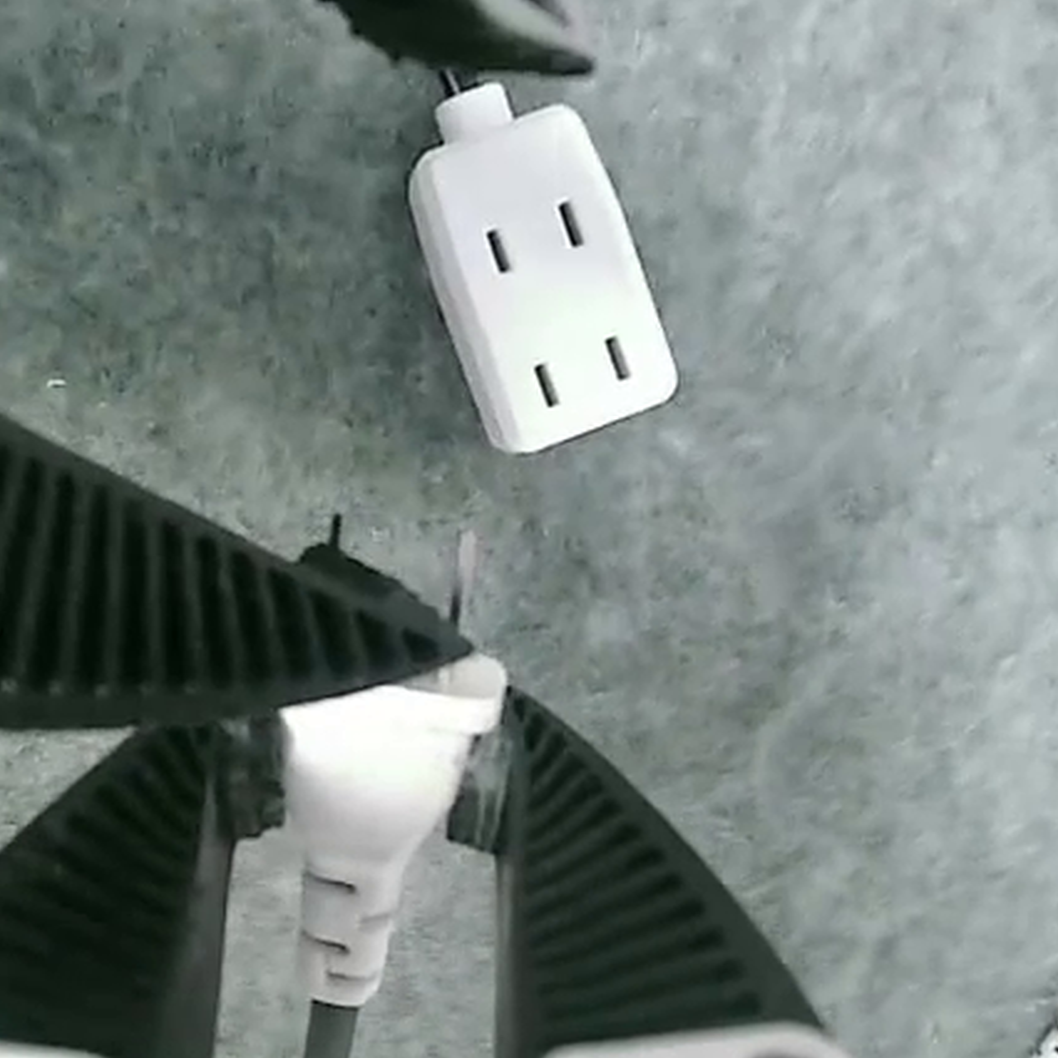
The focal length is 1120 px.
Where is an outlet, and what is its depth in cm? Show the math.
Location: (542, 279)
Endpoints: (469, 90), (592, 428)
Apparent span = sqrt((592 - 469)**2 + (428 - 90)**2) = 360 px
True span ~ 6.1 cm
Depth = focal length * true span / apparent span = 1120 * 6.1 / 360 = 19.0 cm
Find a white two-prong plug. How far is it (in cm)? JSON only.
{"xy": [363, 776], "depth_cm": 12.2}
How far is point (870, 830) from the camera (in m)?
0.239
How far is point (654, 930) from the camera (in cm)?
9.2
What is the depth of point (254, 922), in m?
0.221
